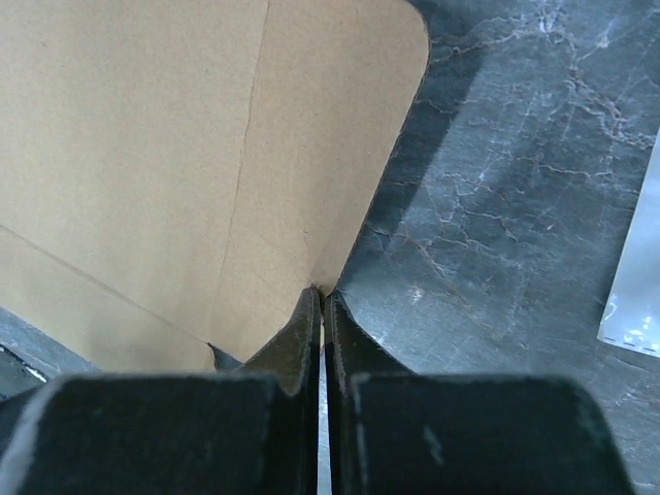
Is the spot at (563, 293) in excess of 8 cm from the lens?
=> Yes.
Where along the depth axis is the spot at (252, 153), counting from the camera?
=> 14.6 cm.
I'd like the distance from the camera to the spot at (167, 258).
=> 18.8 cm.
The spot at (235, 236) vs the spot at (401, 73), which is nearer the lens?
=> The spot at (401, 73).
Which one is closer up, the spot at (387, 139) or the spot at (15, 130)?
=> The spot at (387, 139).
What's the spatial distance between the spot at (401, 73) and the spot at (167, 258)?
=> 13.2 cm.
